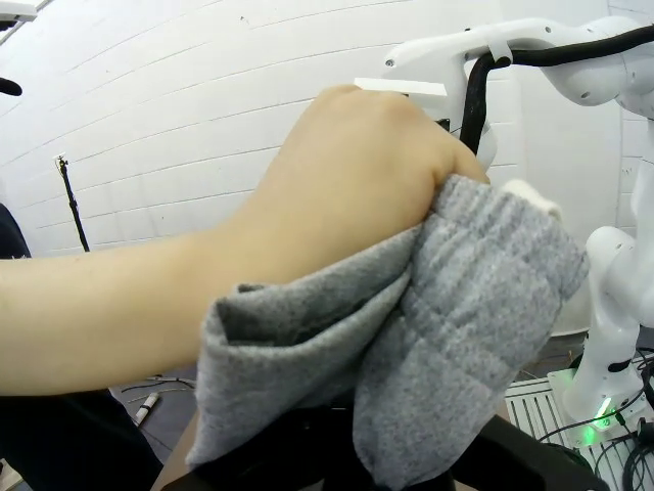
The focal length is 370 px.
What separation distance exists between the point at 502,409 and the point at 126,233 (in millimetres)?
2196

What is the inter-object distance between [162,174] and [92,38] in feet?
3.243

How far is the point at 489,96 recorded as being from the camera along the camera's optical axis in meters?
1.439

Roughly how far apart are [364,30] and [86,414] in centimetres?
169.8

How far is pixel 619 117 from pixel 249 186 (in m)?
1.929

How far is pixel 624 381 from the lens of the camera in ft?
1.778

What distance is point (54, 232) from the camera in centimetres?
217.0

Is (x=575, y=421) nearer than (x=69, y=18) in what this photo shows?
Yes

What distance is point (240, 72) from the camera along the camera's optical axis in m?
1.613

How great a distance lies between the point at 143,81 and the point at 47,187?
1.122 meters

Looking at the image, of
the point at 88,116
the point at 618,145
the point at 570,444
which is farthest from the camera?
the point at 88,116

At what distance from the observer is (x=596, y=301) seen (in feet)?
1.844

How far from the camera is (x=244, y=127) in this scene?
5.642 feet

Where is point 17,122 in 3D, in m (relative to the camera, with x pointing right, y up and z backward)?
(-2.213, 0.919, -1.859)

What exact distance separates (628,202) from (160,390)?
2.841m

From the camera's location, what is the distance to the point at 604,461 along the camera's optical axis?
1.645 feet

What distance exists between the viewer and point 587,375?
1.935 feet

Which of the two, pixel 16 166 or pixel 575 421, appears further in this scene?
pixel 16 166

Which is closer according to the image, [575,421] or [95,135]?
[575,421]

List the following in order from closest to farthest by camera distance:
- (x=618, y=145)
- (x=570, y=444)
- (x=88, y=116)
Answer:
(x=570, y=444), (x=618, y=145), (x=88, y=116)

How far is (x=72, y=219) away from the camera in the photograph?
2.095m

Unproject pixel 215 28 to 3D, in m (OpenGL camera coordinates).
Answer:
(-0.548, 1.093, -1.534)

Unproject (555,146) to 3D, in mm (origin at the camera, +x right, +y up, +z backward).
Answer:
(1067, 483, -1445)
